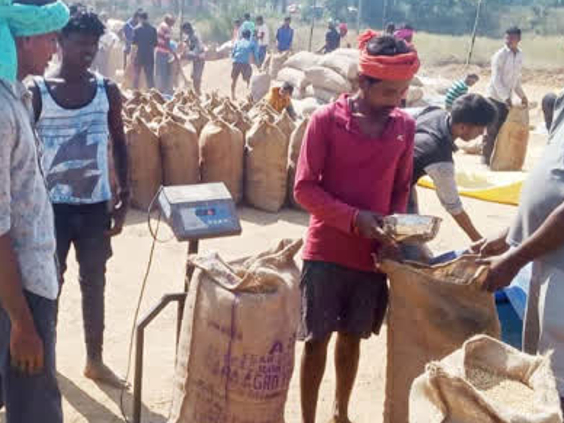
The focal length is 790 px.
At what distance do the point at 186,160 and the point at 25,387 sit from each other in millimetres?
4992

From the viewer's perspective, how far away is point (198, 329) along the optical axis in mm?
2775

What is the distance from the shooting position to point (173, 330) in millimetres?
4719

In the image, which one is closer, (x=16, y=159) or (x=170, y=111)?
(x=16, y=159)

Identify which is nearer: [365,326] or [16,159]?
[16,159]

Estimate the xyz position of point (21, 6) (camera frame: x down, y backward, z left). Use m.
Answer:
(-0.55, -2.12, 0.71)

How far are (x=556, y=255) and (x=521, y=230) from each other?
157mm

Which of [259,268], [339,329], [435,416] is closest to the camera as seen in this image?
[435,416]

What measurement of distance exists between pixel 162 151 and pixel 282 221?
1291mm

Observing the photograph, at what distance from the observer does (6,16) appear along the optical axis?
2.12 meters

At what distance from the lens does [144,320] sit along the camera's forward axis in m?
3.11

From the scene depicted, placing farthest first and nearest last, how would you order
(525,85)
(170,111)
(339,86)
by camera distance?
(525,85), (339,86), (170,111)

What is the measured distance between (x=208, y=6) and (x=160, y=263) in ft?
147

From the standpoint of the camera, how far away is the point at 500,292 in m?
4.84

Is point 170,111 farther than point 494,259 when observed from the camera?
Yes

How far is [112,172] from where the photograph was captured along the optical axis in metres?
3.91

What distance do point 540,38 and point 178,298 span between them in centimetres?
3367

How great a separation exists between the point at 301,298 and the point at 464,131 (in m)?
1.20

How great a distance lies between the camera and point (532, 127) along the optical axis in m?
14.4

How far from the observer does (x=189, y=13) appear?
44.6 meters

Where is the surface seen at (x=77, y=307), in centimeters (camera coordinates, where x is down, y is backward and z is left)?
(59, -479, 127)

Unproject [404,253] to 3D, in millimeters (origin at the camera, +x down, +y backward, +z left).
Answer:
(167, -3128, -477)

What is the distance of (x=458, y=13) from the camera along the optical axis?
134ft
